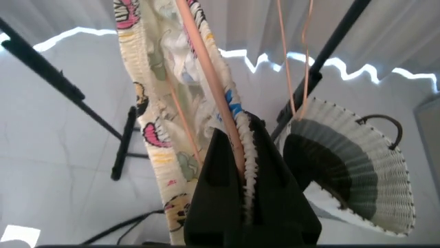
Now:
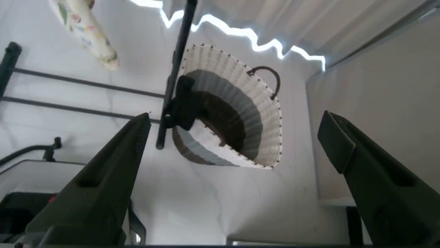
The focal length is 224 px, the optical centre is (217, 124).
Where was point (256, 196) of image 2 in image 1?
out of view
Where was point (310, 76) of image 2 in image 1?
[419, 103]
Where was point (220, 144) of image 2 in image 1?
[339, 207]
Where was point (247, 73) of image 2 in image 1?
[357, 122]
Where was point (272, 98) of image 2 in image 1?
[391, 148]
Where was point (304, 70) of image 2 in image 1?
[409, 95]
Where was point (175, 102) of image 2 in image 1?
[286, 164]
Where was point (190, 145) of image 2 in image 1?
hidden
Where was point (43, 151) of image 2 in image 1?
hidden
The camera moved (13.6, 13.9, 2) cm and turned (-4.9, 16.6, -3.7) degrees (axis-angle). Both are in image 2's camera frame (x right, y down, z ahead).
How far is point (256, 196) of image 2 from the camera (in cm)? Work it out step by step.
Same point in image 1: out of view, so can't triangulate
Depth ≈ 123.1 cm
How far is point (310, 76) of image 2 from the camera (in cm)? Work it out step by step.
Same point in image 1: (419, 103)
Lens distortion: too large to triangulate
Depth ≈ 150.7 cm
